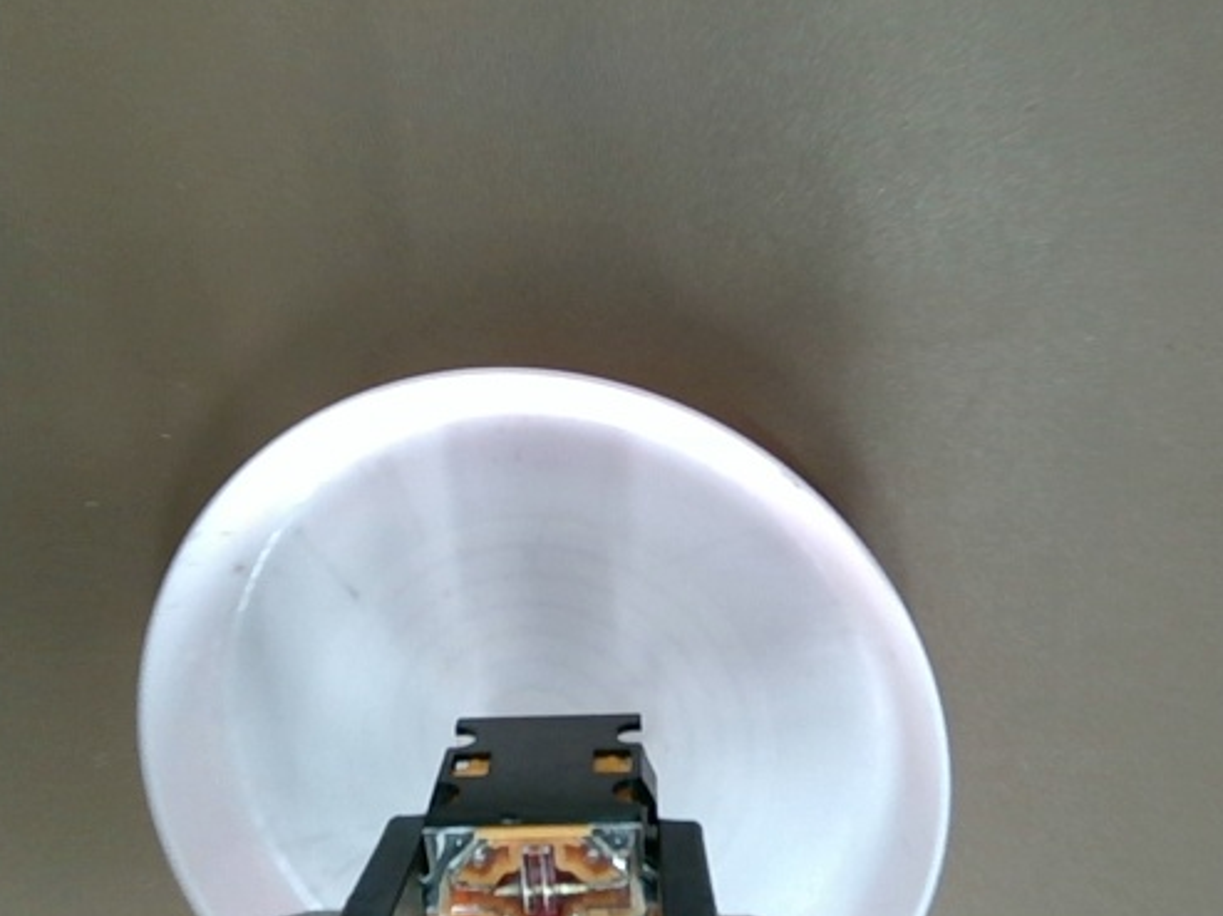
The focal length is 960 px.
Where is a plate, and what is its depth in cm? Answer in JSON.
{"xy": [472, 539], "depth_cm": 21.1}
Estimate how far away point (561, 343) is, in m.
0.204
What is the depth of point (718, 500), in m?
0.198
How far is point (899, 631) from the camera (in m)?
0.196
